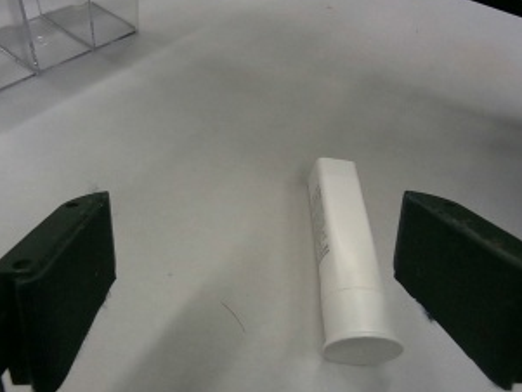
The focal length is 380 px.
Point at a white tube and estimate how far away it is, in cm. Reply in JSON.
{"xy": [344, 259], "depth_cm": 14.4}
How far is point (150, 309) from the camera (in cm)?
14.2
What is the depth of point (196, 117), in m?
0.22
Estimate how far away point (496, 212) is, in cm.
20.4
